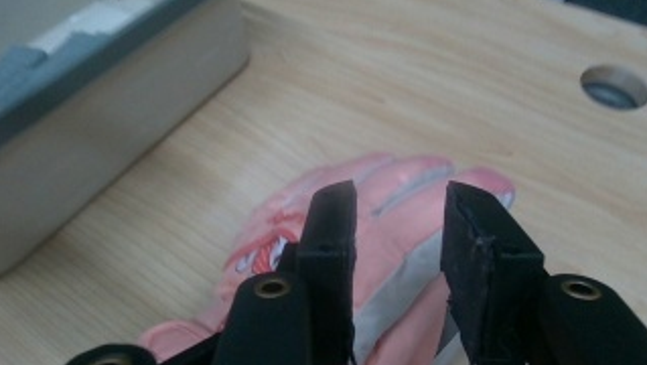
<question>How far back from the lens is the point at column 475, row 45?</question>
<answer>Approximately 14.0 inches</answer>
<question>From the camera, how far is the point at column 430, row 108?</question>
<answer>Approximately 12.5 inches</answer>
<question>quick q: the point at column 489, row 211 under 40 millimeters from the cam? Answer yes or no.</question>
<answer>No</answer>
